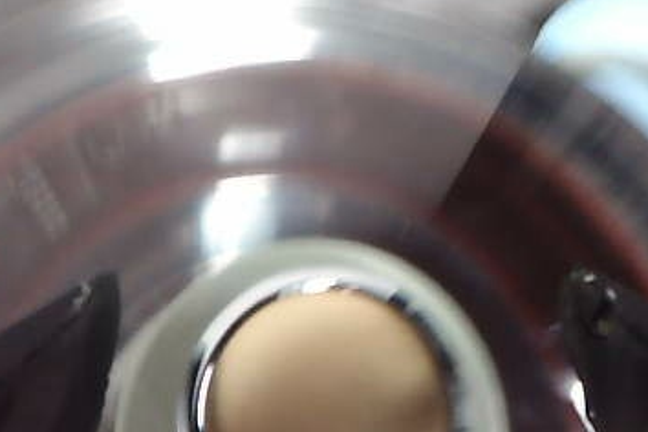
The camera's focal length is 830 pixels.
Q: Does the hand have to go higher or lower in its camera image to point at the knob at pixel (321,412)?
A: Shift down.
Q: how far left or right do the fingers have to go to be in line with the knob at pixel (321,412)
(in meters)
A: 0.003 m to the left or so.
